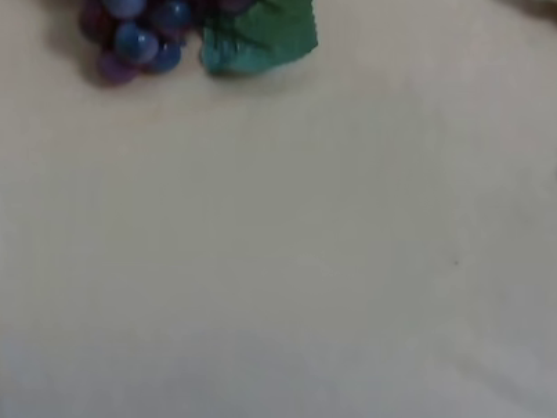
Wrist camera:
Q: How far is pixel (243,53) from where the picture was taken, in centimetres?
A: 37.4 centimetres
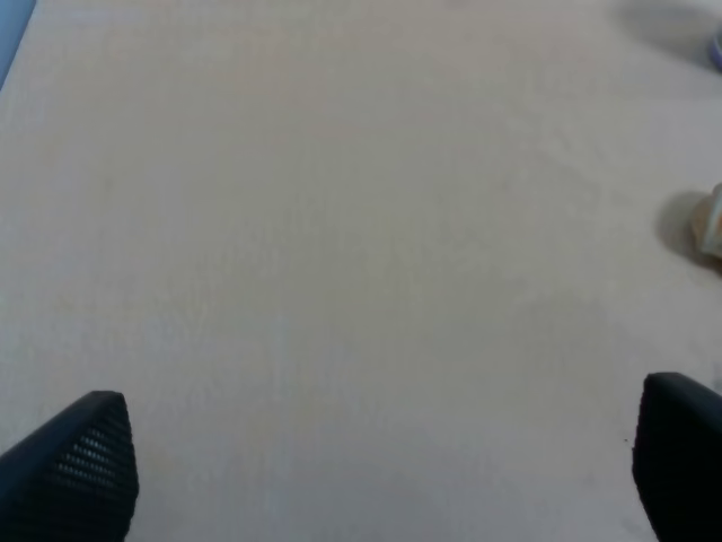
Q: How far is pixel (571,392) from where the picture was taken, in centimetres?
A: 38.1 centimetres
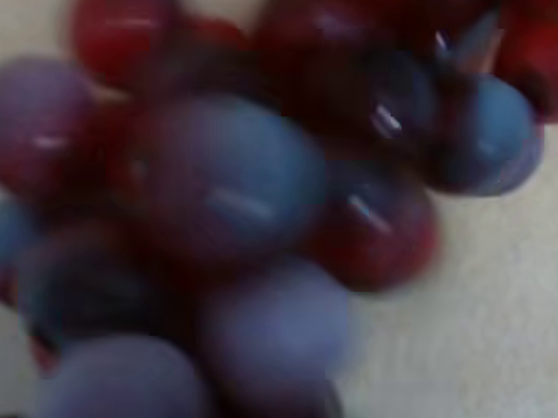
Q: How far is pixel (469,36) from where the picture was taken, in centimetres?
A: 13.0 centimetres
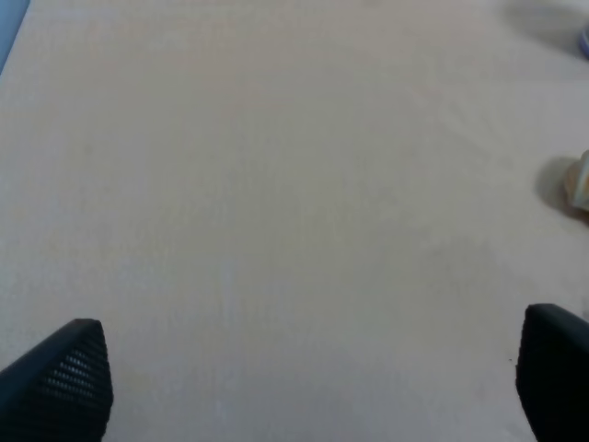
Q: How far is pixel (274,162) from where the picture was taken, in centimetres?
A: 45.2 centimetres
